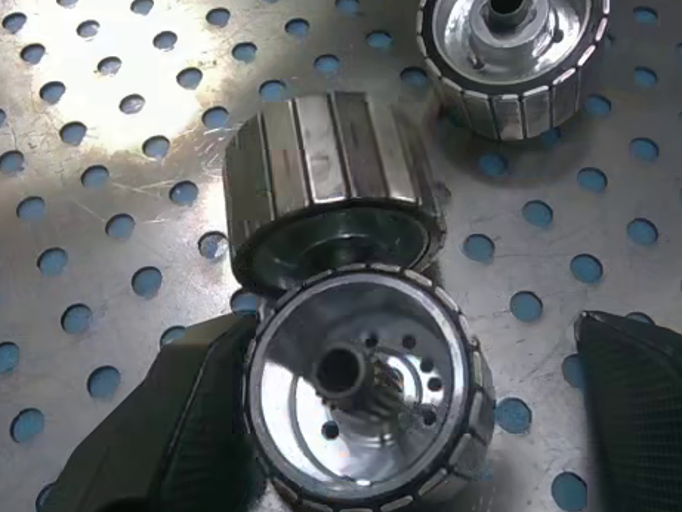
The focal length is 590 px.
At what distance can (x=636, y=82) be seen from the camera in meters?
0.128

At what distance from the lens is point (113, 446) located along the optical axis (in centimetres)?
6.7

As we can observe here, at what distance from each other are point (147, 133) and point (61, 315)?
4.4cm

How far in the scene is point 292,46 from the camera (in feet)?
0.455

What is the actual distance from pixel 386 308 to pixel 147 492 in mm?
44

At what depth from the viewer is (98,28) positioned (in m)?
0.147

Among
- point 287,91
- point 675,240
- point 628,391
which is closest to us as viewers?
point 628,391

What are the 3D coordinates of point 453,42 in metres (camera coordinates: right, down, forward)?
(0.022, -0.043, 0.117)

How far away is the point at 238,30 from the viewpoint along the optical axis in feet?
0.466

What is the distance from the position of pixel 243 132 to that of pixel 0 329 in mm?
60

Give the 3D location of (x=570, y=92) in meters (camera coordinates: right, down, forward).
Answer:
(0.044, -0.031, 0.111)

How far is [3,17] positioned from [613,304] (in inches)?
6.33

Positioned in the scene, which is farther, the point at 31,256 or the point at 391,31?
the point at 391,31

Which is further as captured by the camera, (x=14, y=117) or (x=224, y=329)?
(x=14, y=117)

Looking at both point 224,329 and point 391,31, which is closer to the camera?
point 224,329

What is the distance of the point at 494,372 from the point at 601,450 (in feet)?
0.070

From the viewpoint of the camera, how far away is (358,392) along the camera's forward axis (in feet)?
0.269

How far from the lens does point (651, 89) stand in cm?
12.6

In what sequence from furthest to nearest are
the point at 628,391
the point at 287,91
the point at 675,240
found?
the point at 287,91 → the point at 675,240 → the point at 628,391

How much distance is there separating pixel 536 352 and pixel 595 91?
63mm

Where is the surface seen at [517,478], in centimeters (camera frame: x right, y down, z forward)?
(2.9, 3.7, 9.3)

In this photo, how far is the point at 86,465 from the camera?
65mm

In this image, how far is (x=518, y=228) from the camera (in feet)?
0.371
